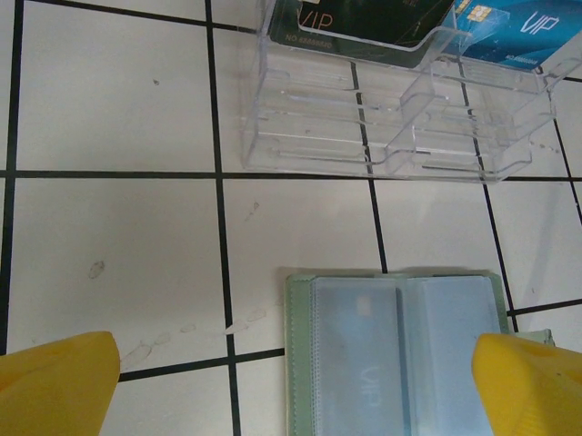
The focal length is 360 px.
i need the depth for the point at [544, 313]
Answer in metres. 0.261 metres
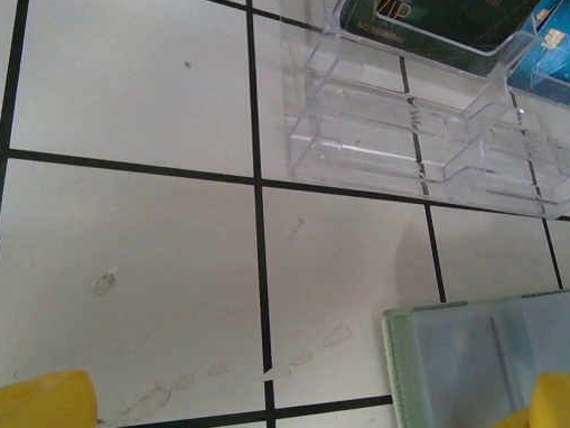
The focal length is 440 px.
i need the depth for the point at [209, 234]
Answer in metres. 0.187 metres
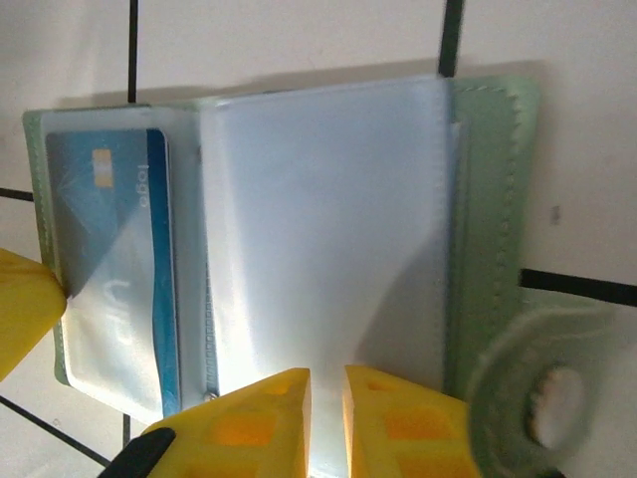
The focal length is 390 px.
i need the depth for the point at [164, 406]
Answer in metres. 0.116 metres
